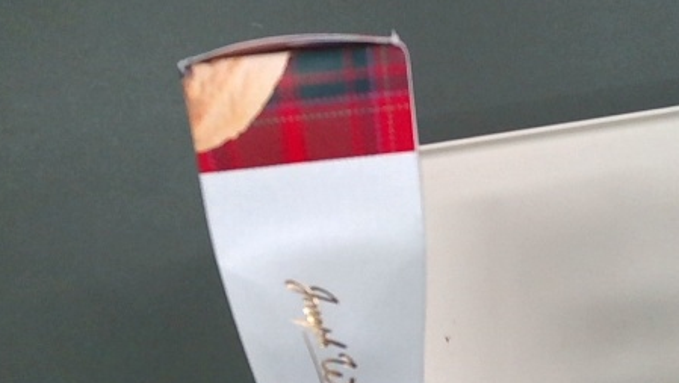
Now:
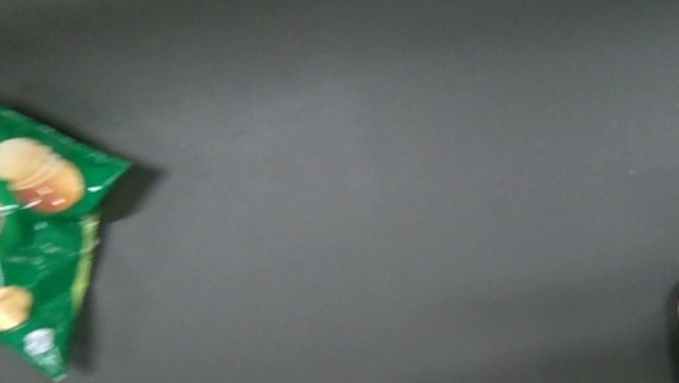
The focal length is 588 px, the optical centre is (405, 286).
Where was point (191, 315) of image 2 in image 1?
out of view
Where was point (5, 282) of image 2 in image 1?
out of view
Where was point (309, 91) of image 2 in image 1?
out of view
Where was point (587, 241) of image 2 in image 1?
hidden
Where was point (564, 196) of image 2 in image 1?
[179, 43]
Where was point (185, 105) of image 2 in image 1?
out of view
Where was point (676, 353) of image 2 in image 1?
hidden
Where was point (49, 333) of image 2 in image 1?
out of view
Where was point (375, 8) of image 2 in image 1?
out of view
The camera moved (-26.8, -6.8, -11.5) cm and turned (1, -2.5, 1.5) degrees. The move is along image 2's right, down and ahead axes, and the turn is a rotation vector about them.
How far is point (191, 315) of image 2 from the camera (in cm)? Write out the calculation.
Same point in image 1: out of view, so can't triangulate
Depth by eye ≈ 52.4 cm
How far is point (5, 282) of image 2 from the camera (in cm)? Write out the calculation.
Same point in image 1: out of view, so can't triangulate
Depth by eye ≈ 48.4 cm
